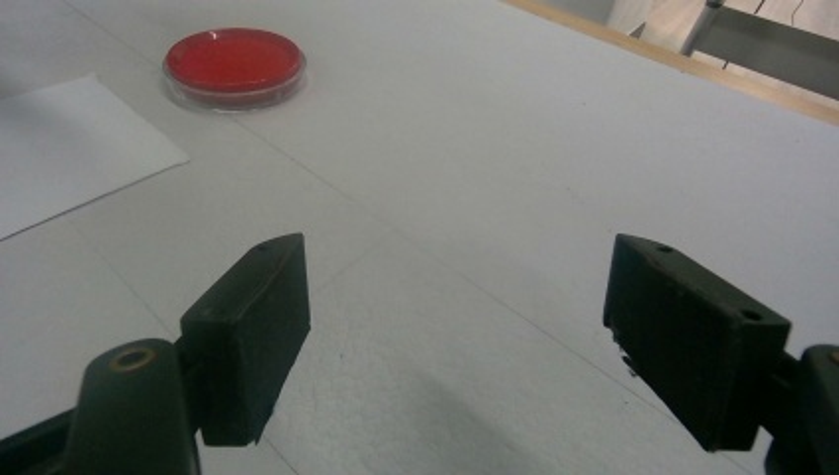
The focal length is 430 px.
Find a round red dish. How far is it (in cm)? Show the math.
Pixel: (234, 68)
Edges: (165, 68), (303, 68)
Size in pixels = 303 − 165 = 138 px
Real size ≈ 7.5 cm
Distance = focal length × real size / size in pixels = 430 × 7.5 / 138 = 23.4 cm
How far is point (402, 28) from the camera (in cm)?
34.1
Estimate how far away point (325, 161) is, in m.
0.220
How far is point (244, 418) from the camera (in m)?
0.066
